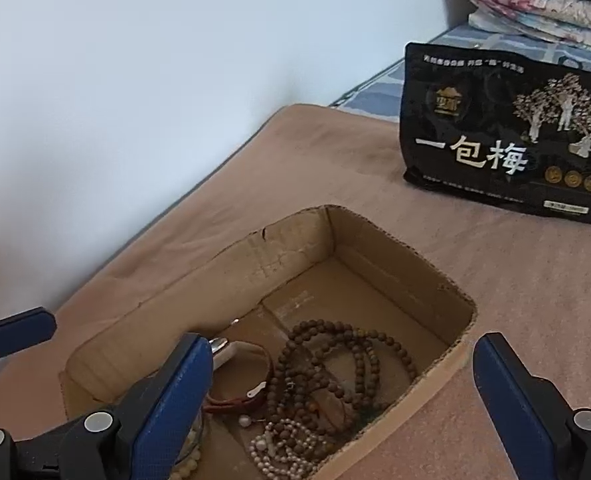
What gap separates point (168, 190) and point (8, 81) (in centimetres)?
24.1

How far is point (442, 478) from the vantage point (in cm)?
21.0

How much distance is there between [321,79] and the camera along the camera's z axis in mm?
637

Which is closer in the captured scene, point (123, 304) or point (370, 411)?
point (370, 411)

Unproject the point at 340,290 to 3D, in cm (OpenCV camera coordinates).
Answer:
(3.7, 4.2, 33.4)

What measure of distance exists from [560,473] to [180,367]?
9.2 centimetres

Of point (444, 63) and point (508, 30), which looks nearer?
point (444, 63)

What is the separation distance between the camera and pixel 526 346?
259 millimetres

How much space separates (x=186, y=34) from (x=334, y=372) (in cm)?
40.0

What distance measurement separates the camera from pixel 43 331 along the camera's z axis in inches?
7.17

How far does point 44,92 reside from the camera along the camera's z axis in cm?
33.3

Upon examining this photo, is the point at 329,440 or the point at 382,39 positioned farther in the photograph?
the point at 382,39

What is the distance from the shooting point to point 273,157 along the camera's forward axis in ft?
1.710

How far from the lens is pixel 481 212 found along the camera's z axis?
14.79 inches

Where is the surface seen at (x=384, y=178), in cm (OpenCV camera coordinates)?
(9.8, -6.8, 44.4)

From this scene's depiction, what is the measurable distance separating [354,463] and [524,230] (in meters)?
0.262

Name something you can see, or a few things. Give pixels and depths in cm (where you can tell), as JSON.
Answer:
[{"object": "small white bead string", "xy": [285, 449]}, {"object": "long brown bead string", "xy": [335, 369]}, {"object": "black snack bag", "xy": [518, 140], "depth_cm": 32.9}, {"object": "shallow cardboard box", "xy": [405, 263], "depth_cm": 28.1}, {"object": "brown-strap watch", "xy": [246, 366], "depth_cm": 29.9}]

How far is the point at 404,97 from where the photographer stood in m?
0.371
